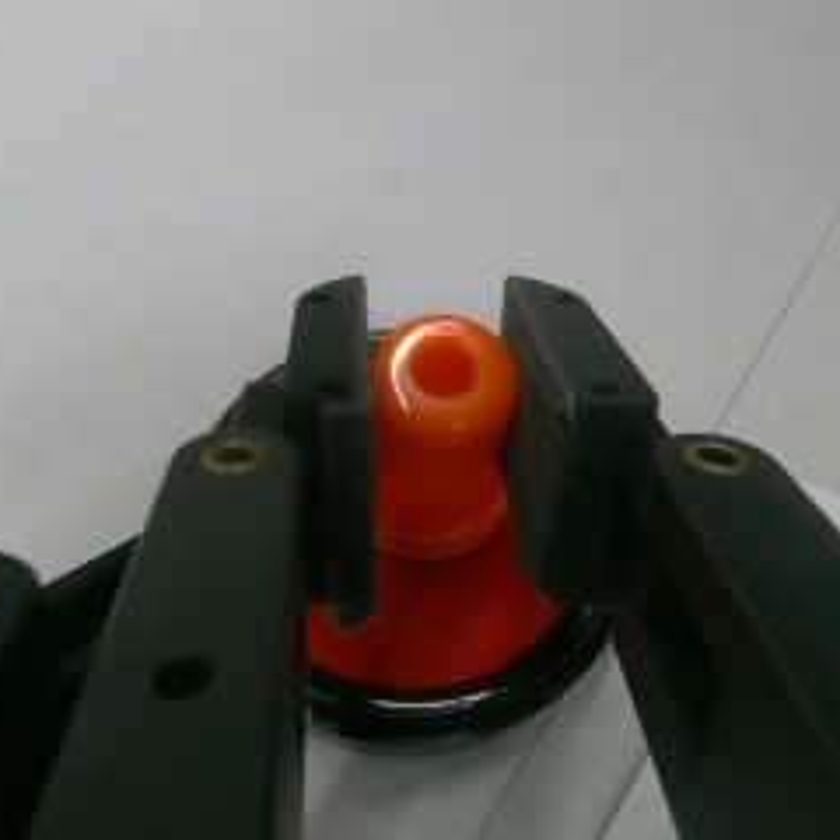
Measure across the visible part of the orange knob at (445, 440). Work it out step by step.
Real size ≈ 3.2 cm
Endpoints: (442, 316), (448, 554)
Size in the image = sqrt((448 - 442)^2 + (554 - 316)^2) = 238 px
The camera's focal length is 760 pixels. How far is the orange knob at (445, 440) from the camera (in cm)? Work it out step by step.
Distance = focal length * real size / size in the image = 760 * 3.2 / 238 = 10.2 cm
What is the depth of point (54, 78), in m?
0.195
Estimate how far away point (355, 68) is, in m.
0.196
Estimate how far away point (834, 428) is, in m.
0.136
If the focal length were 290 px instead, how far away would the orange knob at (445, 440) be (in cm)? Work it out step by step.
Distance = focal length * real size / size in the image = 290 * 3.2 / 238 = 3.9 cm
